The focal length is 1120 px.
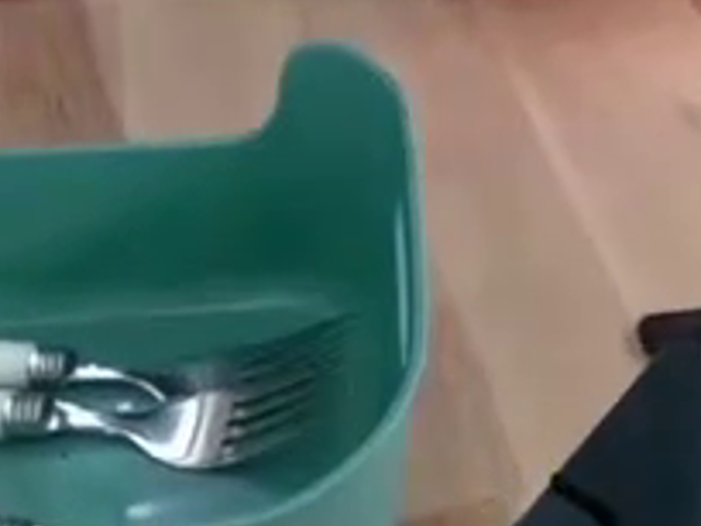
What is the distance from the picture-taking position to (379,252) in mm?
302

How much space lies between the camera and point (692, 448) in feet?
0.25

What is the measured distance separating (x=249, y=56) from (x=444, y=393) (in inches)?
7.09

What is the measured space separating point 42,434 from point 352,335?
0.264 ft

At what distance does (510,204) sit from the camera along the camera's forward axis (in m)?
0.36

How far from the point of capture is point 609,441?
7.9 centimetres

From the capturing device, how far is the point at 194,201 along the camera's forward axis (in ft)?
1.06

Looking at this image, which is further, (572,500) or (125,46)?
(125,46)

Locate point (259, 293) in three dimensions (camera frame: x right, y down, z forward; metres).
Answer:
(-0.024, 0.008, 0.333)

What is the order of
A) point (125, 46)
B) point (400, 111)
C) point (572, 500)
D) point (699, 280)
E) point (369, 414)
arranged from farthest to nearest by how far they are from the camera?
point (125, 46)
point (699, 280)
point (369, 414)
point (400, 111)
point (572, 500)

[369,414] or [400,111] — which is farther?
[369,414]

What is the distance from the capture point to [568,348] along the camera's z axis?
314mm

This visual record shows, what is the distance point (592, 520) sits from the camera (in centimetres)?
6.7

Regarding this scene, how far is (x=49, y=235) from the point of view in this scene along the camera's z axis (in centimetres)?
33.2

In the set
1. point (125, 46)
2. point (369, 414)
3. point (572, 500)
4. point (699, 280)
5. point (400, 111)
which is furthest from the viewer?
point (125, 46)

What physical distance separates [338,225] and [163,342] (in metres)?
0.06

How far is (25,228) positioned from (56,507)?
0.08 metres

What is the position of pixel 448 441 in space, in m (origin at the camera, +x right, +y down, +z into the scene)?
(0.027, 0.047, 0.296)

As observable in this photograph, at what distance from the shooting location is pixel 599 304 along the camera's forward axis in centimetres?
32.5

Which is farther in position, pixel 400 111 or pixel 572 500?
pixel 400 111

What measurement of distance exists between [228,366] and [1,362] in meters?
0.06

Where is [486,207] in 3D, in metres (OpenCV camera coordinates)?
(0.044, -0.018, 0.360)

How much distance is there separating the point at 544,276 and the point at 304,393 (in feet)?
0.27
